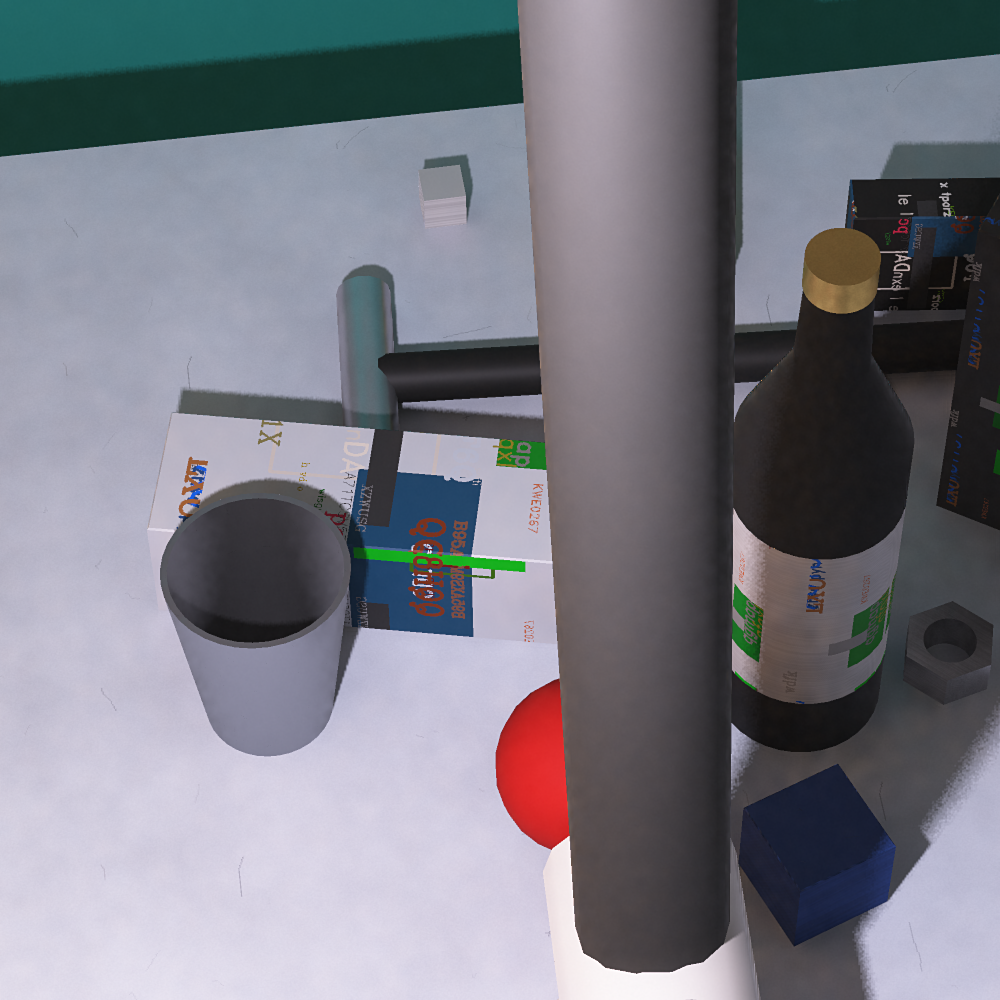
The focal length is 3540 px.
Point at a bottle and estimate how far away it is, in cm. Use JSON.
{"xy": [818, 514], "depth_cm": 146.4}
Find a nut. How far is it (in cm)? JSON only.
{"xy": [958, 634], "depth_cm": 163.6}
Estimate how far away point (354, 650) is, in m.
1.645
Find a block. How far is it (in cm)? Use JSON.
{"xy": [816, 854], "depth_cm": 152.1}
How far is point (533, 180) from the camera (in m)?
1.017
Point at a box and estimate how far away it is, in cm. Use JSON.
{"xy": [393, 513], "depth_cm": 161.0}
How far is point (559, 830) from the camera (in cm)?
153.3
